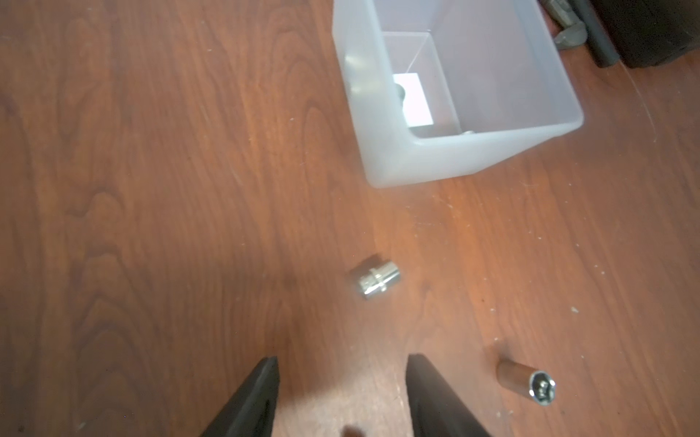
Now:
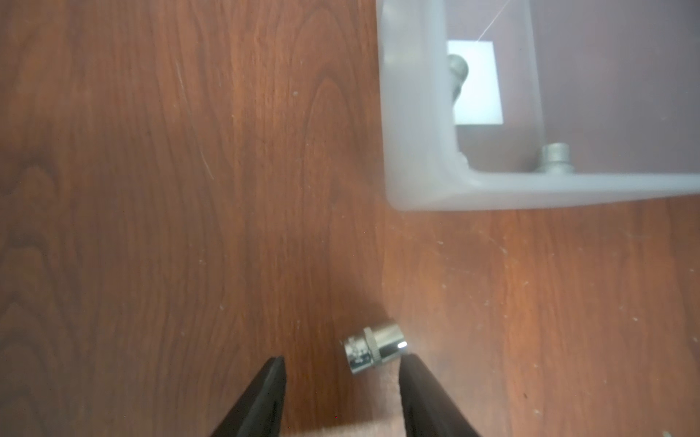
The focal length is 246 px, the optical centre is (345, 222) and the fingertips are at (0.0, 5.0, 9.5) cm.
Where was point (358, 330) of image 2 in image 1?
[366, 271]
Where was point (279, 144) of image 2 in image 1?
[286, 155]
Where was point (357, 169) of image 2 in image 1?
[344, 165]
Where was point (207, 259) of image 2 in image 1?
[248, 242]
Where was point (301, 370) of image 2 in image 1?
[329, 310]
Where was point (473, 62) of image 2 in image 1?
[407, 87]
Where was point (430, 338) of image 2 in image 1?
[413, 272]
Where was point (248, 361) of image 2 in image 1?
[289, 311]
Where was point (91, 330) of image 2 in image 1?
[165, 309]
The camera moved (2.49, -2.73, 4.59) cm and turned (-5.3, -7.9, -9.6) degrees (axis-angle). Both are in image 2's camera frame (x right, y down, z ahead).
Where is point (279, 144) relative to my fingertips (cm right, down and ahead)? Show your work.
Match in image 1: (286, 155)
Lens distortion: small
With the camera's turn undone = (286, 155) rotated by (5.3, 7.9, 9.6) degrees = (333, 125)
Parallax in x = 333 - 279 = 54 px
Pixels from centre = 333 - 345 = -12 px
Depth = (focal length · move right - pixels from centre · move ahead) / parallax = (246 · 2.49 - (-12) · 4.59) / 54 = (612.54 - (-55.08)) / 54 = 667.62 / 54 = 12.4 cm
Right of the camera ≈ -3.3 cm
Down from the camera ≈ -3.7 cm
From the fingertips = (right, down, depth) - fingertips = (-3.3, -3.7, 12.4) - (0.0, 5.0, 9.5) = (-3.3, -8.7, 2.9) cm
Would the fingertips close on that exact spot? no
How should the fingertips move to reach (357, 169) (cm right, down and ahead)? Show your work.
Match in image 1: (344, 165)
Lens distortion: small
With the camera's turn undone = (344, 165) rotated by (5.3, 7.9, 9.6) degrees = (390, 143)
Parallax in x = 390 - 357 = 33 px
Pixels from centre = 390 - 345 = 45 px
Depth = (focal length · move right - pixels from centre · move ahead) / parallax = (246 · 2.49 - 45 · 4.59) / 33 = (612.54 - 206.55) / 33 = 405.99 / 33 = 12.3 cm
Right of the camera ≈ 0.6 cm
Down from the camera ≈ -2.5 cm
From the fingertips = (right, down, depth) - fingertips = (0.6, -2.5, 12.3) - (0.0, 5.0, 9.5) = (0.6, -7.5, 2.8) cm
Would the fingertips close on that exact spot? no
